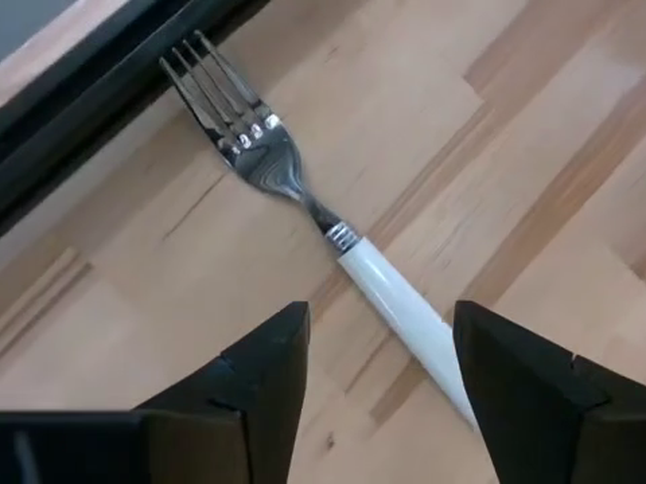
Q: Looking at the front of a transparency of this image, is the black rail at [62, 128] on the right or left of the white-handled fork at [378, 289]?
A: left
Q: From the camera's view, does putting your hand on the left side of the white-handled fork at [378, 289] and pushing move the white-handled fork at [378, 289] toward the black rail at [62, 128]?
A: no
